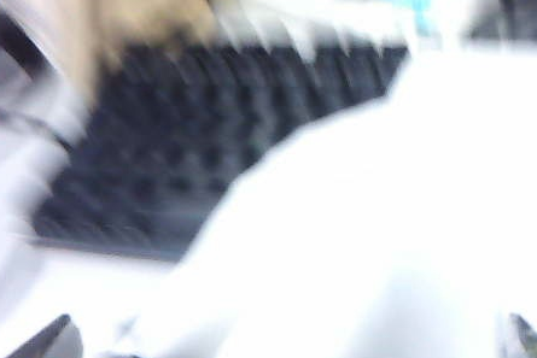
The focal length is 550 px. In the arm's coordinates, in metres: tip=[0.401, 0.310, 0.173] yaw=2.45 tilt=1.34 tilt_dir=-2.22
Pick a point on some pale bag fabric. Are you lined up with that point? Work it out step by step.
Pale bag fabric: pixel (527, 216)
Where the gripper would land if lowered vertically: below the image
Gap right in the image ≈ 0.056 m
Gap up in the image ≈ 0.055 m
Image right, in the arm's axes = (cos(yaw), sin(yaw)) = (cos(2.45), sin(2.45)) = (-0.770, 0.638)
Image up, in the arm's axes = (-sin(yaw), cos(yaw)) = (-0.638, -0.770)
Move = gap right · image right + gap up · image up = 0.056 · (-0.770, 0.638) + 0.055 · (-0.638, -0.770) = (-0.078, -0.007) m
Target = tip + move = (0.401, 0.310) + (-0.078, -0.007) = (0.323, 0.303) m
Length of the move = √((-0.078)² + (-0.007)²) = 0.078 m
Lined up (within 0.02 m)? 0.078 ≥ 0.02, so no
